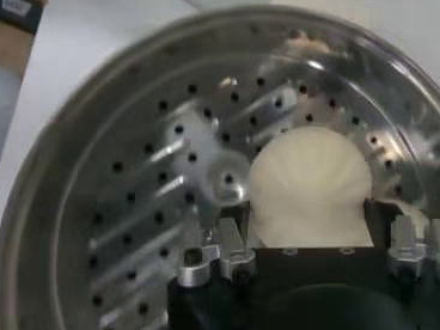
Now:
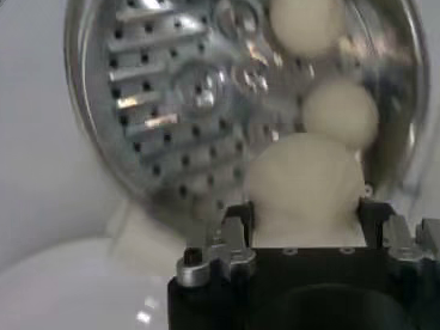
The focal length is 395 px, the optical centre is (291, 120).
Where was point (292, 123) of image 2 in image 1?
hidden
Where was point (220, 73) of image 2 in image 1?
hidden
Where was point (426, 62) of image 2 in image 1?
out of view
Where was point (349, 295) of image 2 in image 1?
on the gripper
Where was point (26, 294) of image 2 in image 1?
out of view
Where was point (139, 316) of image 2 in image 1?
out of view
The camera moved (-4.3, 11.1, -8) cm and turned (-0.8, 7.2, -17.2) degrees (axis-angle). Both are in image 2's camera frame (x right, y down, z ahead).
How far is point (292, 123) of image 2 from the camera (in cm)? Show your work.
In image 1: hidden, so can't triangulate
Estimated depth ≈ 38.0 cm
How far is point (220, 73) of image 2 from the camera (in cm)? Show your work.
In image 1: hidden, so can't triangulate
Estimated depth ≈ 35.6 cm
